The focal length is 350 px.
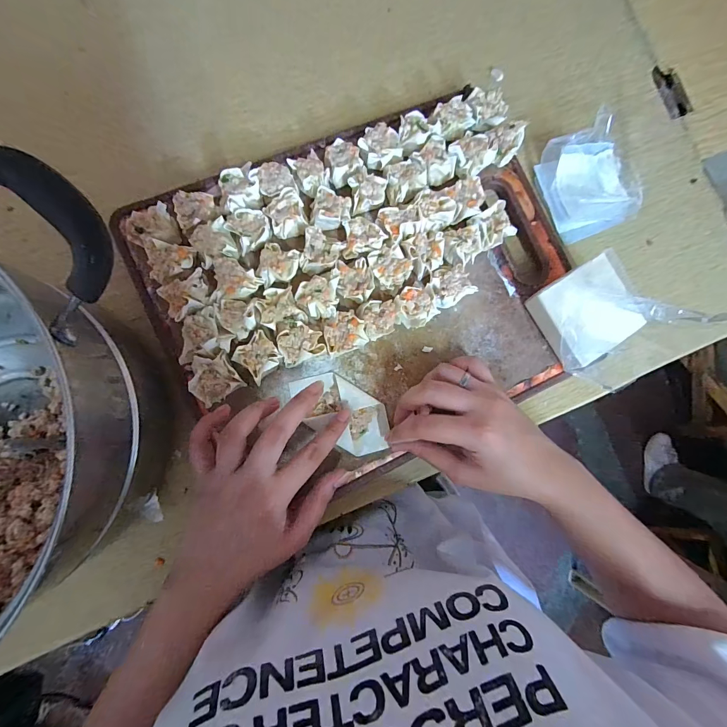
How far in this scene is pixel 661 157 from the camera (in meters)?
0.388

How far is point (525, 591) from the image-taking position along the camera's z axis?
0.342 meters

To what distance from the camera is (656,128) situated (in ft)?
1.276

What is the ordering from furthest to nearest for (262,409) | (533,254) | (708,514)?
(708,514) > (533,254) > (262,409)

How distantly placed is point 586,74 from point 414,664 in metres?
0.561

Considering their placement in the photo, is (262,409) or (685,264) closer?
(262,409)

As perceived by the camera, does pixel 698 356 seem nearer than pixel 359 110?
No

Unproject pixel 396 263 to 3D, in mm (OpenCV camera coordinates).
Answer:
(28, -87, 305)

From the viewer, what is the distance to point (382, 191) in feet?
1.019

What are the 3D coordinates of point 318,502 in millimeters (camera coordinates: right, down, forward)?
(-34, 107, 271)

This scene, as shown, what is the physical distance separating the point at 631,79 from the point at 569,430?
4.624ft

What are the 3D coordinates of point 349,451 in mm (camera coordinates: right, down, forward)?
(-12, 74, 296)

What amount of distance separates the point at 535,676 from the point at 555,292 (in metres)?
0.274

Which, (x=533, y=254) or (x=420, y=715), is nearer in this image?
(x=420, y=715)

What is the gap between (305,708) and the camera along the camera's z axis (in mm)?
182

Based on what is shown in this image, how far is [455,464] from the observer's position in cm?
27.7

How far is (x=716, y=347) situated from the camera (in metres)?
1.288

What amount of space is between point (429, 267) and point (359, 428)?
15.5cm

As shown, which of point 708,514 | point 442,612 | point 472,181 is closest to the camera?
point 442,612

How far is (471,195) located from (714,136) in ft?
1.057

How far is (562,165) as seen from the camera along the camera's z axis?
1.161ft

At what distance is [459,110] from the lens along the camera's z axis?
12.91 inches

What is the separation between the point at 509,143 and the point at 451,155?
0.061 m
